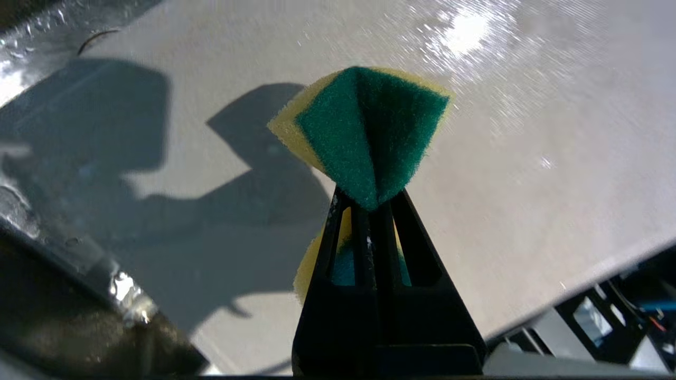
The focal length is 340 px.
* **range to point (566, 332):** 48 cm
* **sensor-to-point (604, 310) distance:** 52 cm
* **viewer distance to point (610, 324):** 52 cm
